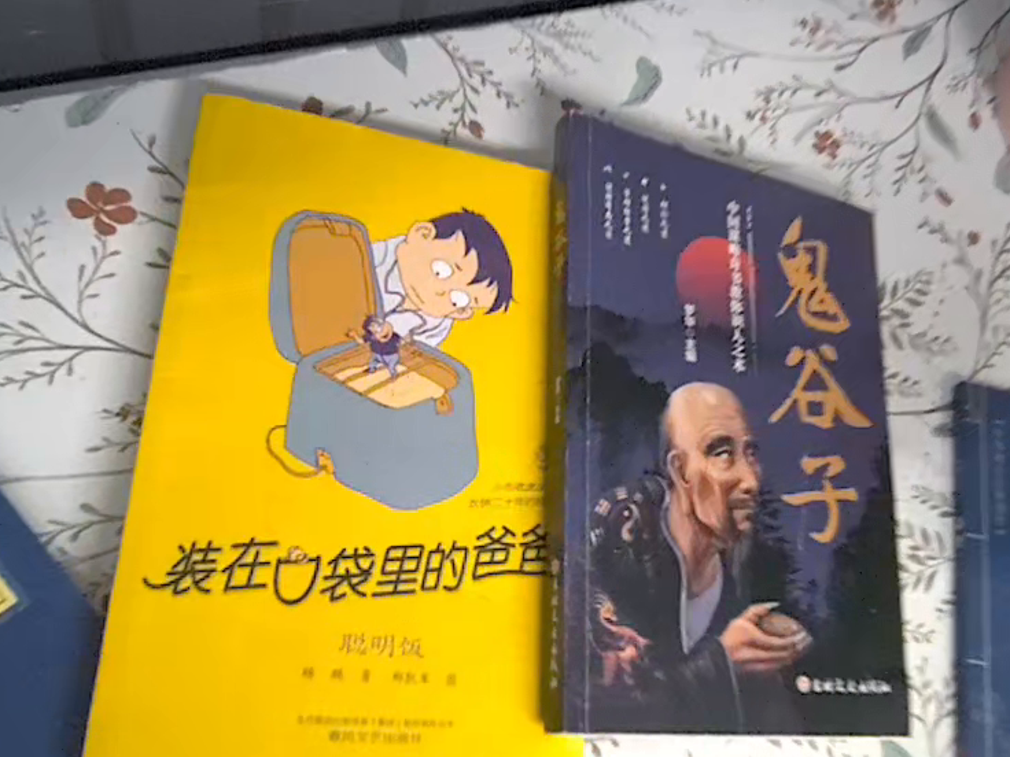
Distance of the dark portrait book at 730,576 from the lens? Give it in centimetres. Tell me briefly.
About 32.9 cm from the camera.

I'm curious how long the dark portrait book at 730,576 is. Give it in centimetres. Tell me briefly.
Approximately 20.6 cm.

For this image, determine the depth of the yellow book at 328,632. Give it in centimetres. Tell me briefly.
Somewhere near 28.0 cm.

